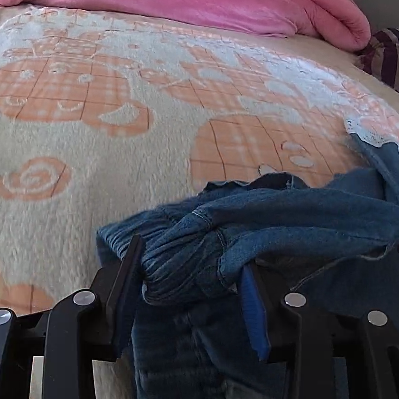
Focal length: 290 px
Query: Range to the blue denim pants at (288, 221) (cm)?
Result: 12.9 cm, roughly.
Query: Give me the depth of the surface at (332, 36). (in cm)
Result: Looks like 111.3 cm.
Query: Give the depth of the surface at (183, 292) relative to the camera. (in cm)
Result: The camera is 11.5 cm from the surface at (183, 292).
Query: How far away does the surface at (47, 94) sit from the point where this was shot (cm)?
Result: Roughly 29.7 cm from the viewpoint.
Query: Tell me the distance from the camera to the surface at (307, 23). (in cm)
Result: It's about 104.5 cm away.
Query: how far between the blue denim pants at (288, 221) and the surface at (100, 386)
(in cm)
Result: Roughly 13.4 cm in a straight line.
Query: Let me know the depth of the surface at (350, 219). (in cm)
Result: Depth: 13.9 cm.
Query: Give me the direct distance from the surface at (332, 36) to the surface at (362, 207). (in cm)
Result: Just about 136.8 cm.
